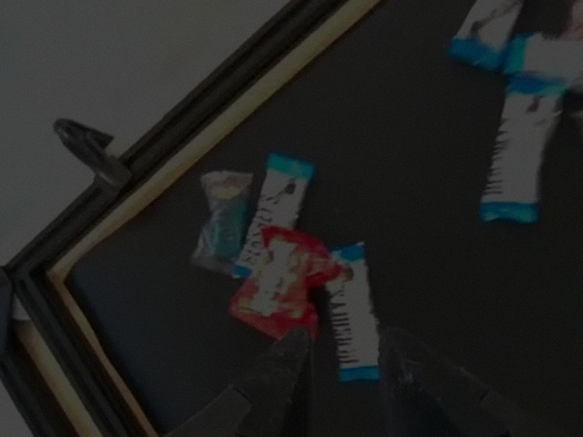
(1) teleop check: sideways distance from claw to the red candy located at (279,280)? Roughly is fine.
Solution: 30 mm left to line up with the red candy located at (279,280).
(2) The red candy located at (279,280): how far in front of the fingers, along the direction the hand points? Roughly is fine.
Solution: 205 mm or so.
